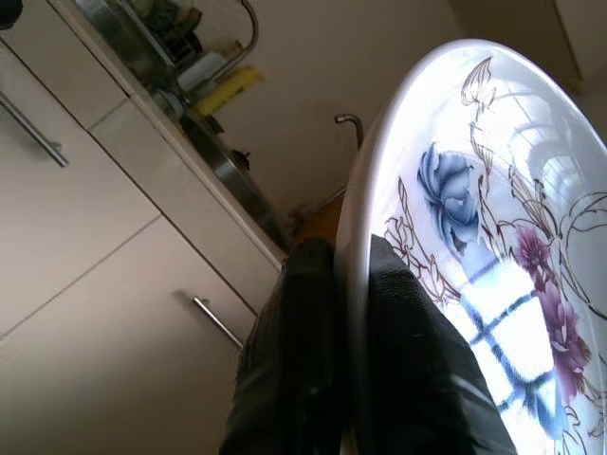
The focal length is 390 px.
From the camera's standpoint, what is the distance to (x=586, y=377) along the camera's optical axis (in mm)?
159

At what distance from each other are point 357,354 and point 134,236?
533mm

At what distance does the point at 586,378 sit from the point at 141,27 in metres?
1.039

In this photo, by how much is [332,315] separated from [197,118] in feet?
3.047

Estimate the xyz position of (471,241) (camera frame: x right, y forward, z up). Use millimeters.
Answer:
(64, 144, -8)

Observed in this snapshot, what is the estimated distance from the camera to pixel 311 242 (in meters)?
0.082

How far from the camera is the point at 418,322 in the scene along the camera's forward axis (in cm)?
6.2

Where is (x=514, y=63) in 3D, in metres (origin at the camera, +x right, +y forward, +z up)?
(0.080, 0.143, 0.060)

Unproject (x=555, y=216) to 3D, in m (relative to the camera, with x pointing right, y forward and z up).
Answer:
(0.117, 0.176, 0.002)

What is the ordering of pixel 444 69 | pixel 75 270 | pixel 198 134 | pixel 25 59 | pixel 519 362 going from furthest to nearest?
pixel 198 134
pixel 75 270
pixel 25 59
pixel 519 362
pixel 444 69

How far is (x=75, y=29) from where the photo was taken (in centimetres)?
45.2

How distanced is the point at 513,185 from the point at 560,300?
0.181 ft

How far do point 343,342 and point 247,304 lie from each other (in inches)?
21.30

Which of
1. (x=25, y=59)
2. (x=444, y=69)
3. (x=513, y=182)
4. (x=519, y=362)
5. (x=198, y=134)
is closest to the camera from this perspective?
(x=444, y=69)

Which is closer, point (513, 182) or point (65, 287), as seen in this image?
point (513, 182)

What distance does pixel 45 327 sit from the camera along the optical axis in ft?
1.834

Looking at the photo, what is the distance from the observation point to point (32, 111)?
1.548ft

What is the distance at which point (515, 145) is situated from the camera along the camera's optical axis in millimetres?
166

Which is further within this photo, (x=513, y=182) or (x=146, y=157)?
(x=146, y=157)

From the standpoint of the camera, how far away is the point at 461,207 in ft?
0.472

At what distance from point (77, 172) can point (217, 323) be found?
281 millimetres

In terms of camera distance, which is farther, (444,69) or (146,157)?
(146,157)

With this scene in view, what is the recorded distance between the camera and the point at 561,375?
0.152 m
